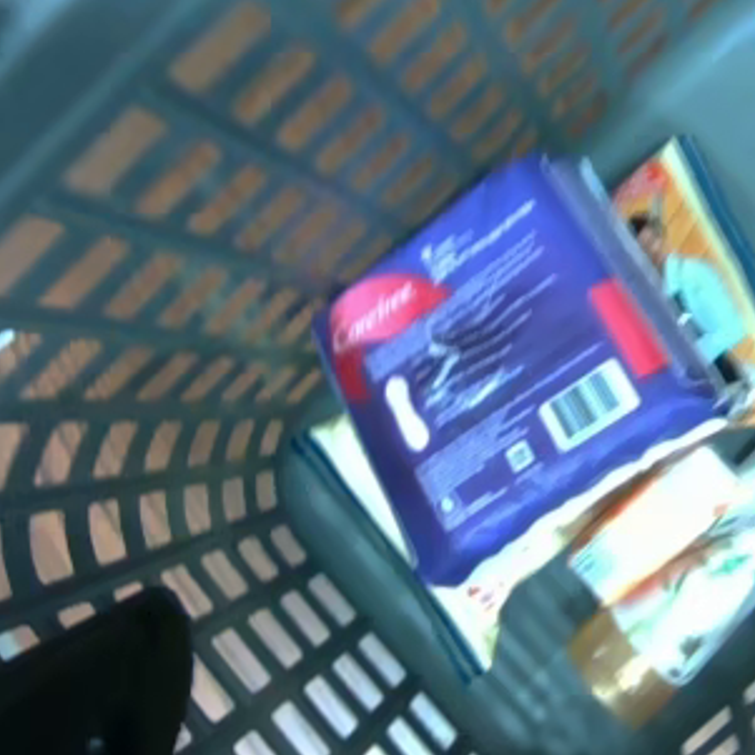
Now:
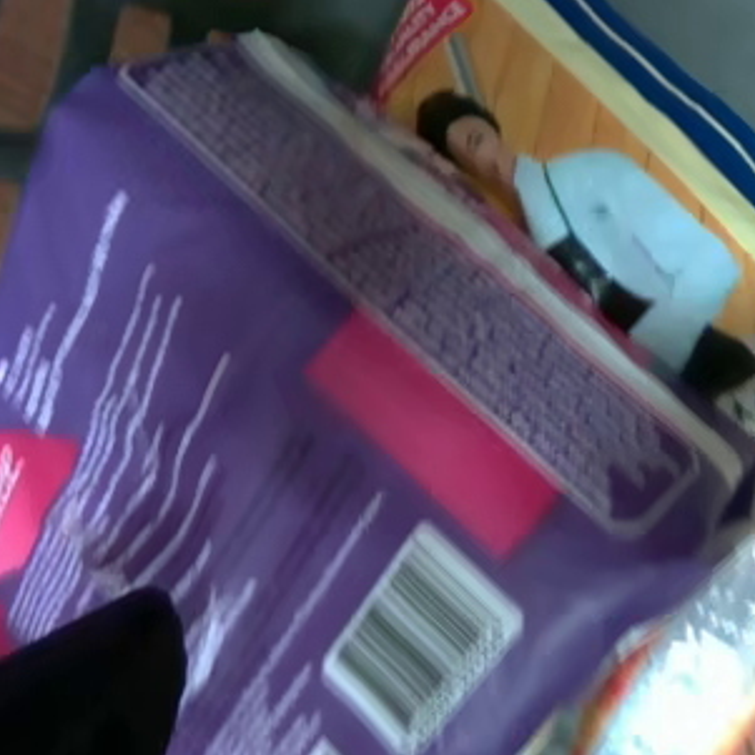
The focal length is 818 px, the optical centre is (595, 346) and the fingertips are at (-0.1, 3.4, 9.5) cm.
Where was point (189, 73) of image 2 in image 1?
[565, 168]
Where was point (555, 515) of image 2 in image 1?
[664, 370]
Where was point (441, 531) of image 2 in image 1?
[619, 362]
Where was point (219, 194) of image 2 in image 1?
[571, 217]
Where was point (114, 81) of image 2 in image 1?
[540, 159]
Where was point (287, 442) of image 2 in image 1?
[568, 314]
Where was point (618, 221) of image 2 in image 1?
[703, 295]
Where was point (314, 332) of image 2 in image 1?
[593, 278]
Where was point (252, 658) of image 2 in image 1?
[504, 399]
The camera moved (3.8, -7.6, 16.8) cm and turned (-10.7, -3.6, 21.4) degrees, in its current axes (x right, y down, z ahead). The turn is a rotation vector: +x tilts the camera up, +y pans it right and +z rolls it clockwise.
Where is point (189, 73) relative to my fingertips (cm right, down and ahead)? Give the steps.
In image 1: (565, 168)
Lens distortion: small
Without the rotation = (565, 168) rotated by (10.7, 3.6, -21.4) degrees = (519, 19)
Disparity in x = 519 - 189 = 330 px
Pixels from centre = 519 - 595 = -76 px
Depth = (focal length * move right - pixels from centre * move ahead) / disparity = (818 * 3.8 - (-76) * 16.8) / 330 = (3108.4 - (-1276.8)) / 330 = 4385.2 / 330 = 13.3 cm
Right of the camera = (x - centre x) * depth / focal length = (189 - 595) * 13.3 / 818 = -6.6 cm
Down from the camera = (y - centre y) * depth / focal length = (73 - 346) * 13.3 / 818 = -4.4 cm
From the fingertips = (right, down, depth) - fingertips = (-6.6, -4.4, 13.3) - (-0.1, 3.4, 9.5) = (-6.5, -7.8, 3.8) cm
Would closing now pinch that exact spot? no
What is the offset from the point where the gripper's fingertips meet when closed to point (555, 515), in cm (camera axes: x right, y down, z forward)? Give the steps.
In image 1: (664, 370)
Lens distortion: small
Without the rotation = (664, 370) rotated by (10.7, 3.6, -21.4) degrees = (692, 182)
Disparity in y = 182 - 515 = -333 px
Pixels from centre = 182 - 346 = -164 px
Depth = (focal length * move down - pixels from centre * move ahead) / disparity = (818 * (-7.6) - (-164) * 16.8) / (-333) = (-6216.8 - (-2755.2)) / (-333) = -3461.6 / (-333) = 10.4 cm
Right of the camera = (x - centre x) * depth / focal length = (555 - 595) * 10.4 / 818 = -0.5 cm
Down from the camera = (y - centre y) * depth / focal length = (515 - 346) * 10.4 / 818 = 2.1 cm
From the fingertips = (right, down, depth) - fingertips = (-0.5, 2.1, 10.4) - (-0.1, 3.4, 9.5) = (-0.4, -1.3, 0.9) cm
Would closing now pinch that exact spot? maybe
